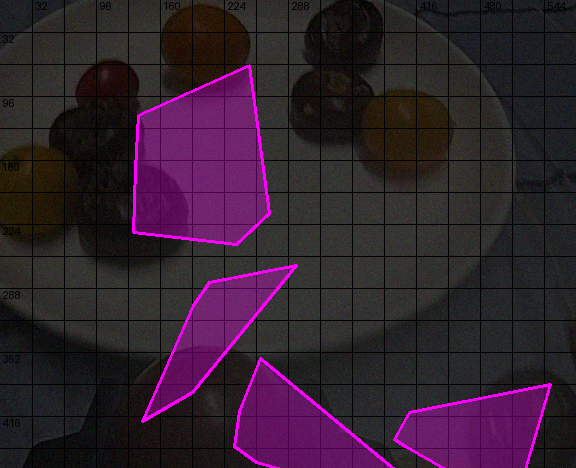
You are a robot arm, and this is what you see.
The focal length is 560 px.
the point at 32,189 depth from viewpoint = 0.19 metres
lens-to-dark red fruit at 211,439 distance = 0.09 metres
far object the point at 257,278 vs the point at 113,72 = the point at 113,72
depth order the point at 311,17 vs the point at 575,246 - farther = the point at 311,17
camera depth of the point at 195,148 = 0.25 metres
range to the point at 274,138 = 0.26 metres
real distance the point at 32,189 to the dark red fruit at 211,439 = 0.14 metres
